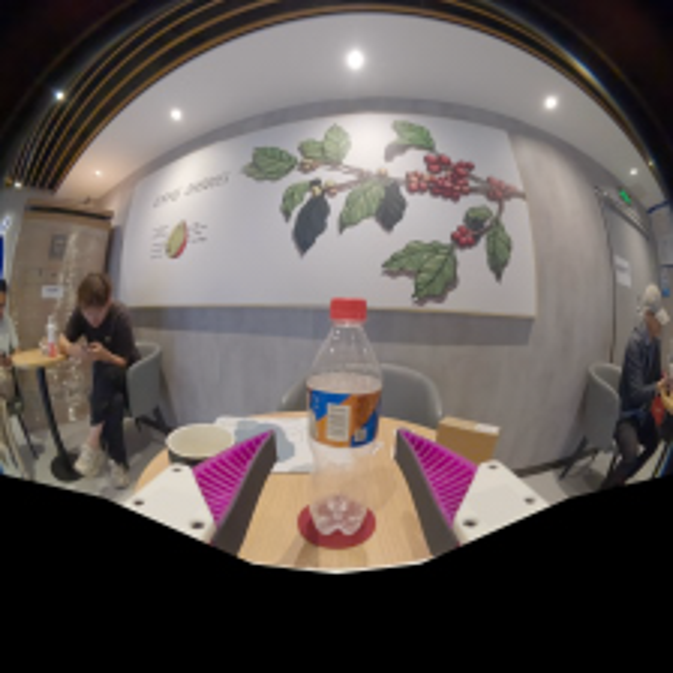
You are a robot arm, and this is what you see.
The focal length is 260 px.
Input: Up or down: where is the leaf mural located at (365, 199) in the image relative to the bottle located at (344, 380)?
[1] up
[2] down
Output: 1
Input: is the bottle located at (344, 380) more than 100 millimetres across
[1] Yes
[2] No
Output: 2
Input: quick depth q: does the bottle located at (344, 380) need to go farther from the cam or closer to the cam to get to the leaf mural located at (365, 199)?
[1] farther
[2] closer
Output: 1
